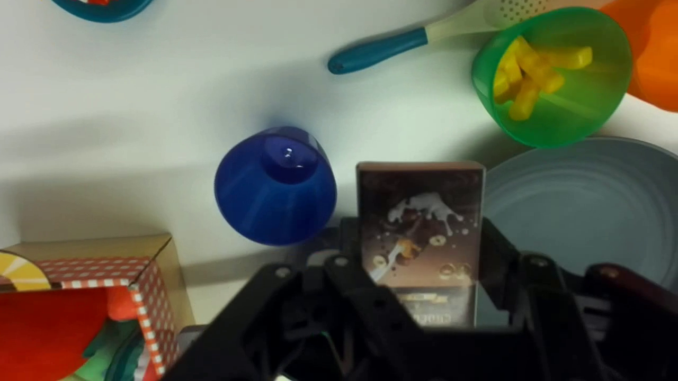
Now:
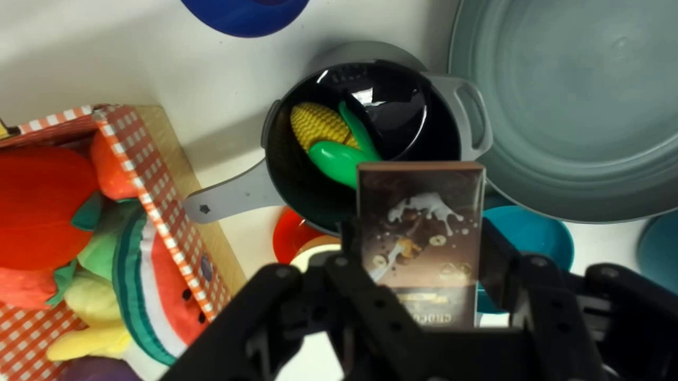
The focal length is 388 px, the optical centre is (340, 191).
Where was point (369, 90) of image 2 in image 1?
hidden
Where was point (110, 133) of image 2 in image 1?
[138, 299]
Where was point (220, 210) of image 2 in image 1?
hidden
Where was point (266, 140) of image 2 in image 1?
hidden
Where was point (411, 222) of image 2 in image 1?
moved
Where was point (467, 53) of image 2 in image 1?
hidden
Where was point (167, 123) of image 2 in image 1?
[174, 250]
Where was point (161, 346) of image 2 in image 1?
out of view
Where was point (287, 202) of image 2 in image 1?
hidden
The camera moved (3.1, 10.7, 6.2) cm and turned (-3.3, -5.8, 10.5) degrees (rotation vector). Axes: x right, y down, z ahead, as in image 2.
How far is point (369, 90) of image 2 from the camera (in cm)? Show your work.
Match in image 1: hidden, so can't triangulate
Depth by eye ≈ 28.4 cm
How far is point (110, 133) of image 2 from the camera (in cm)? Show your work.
Match in image 1: (138, 299)
Lens distortion: small
With the camera's turn undone = (138, 299) rotated by (3.3, 5.8, -10.5) degrees = (207, 301)
Disparity in y = 301 − 133 = 168 px
Pixels from centre = 301 − 191 = 110 px
Depth = (focal length × move down − pixels from centre × move ahead) ÷ disparity = (388 × 10.7 − 110 × 6.2) ÷ 168 = (4151.6 − 682) ÷ 168 = 3469.6 ÷ 168 = 20.7 cm
